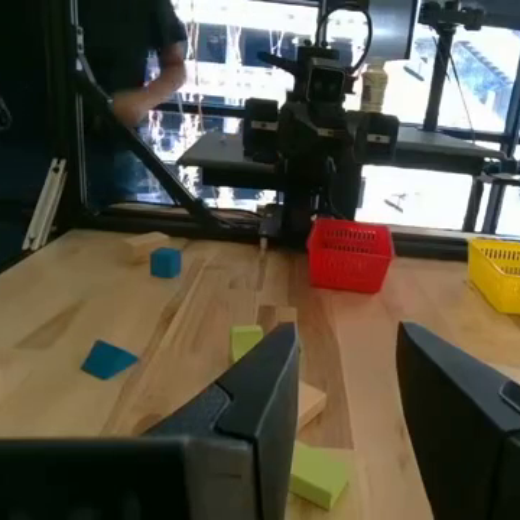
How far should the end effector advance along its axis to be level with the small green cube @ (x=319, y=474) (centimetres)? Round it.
14

